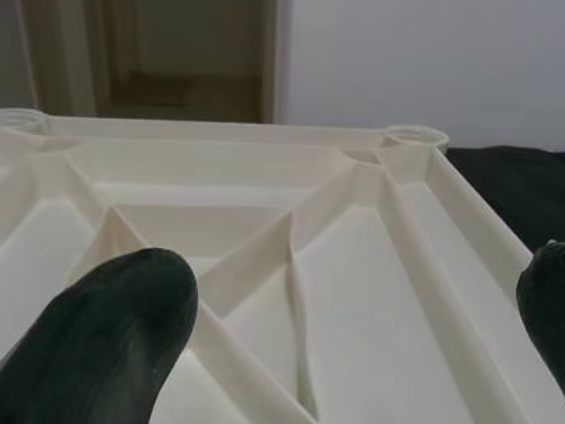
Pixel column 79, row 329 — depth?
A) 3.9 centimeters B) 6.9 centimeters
B)
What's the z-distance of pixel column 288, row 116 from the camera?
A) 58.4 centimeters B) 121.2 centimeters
A)
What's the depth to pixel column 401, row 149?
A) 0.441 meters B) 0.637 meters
A)
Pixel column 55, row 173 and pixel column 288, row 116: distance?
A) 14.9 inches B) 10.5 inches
B)
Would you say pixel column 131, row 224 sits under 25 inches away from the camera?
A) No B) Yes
B)
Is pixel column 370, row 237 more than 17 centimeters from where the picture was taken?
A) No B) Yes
B)
